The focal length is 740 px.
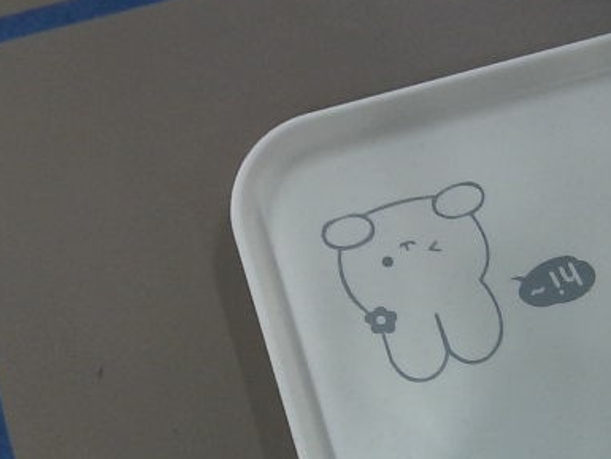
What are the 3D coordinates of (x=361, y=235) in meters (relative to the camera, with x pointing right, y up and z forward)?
(0.020, -0.002, 0.259)

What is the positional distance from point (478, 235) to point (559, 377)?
5.6cm

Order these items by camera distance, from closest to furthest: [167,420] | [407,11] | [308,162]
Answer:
[167,420]
[308,162]
[407,11]

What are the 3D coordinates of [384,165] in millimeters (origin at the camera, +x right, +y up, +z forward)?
(28, 23, 266)

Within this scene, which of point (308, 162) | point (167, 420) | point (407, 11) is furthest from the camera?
point (407, 11)

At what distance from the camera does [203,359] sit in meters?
0.25

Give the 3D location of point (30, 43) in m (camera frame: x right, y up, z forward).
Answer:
(-0.100, 0.067, 0.275)

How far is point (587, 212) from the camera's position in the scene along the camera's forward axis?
0.27m

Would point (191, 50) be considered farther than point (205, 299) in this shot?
Yes

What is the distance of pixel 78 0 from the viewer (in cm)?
28.0

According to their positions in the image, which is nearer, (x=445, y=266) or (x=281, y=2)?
(x=445, y=266)

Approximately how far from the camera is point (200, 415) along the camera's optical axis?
24.3 centimetres

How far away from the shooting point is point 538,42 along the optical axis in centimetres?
28.3

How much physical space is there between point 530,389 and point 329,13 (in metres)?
0.16

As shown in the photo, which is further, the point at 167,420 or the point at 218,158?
the point at 218,158

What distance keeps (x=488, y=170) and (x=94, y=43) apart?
0.494ft

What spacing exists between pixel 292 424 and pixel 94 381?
0.225 feet

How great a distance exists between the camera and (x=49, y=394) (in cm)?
24.3

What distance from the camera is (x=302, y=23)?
281 mm

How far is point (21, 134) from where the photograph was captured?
0.873 feet

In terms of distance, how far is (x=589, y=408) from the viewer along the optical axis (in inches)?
9.70

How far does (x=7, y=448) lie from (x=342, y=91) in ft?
0.55

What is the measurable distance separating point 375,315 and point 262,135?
0.251ft
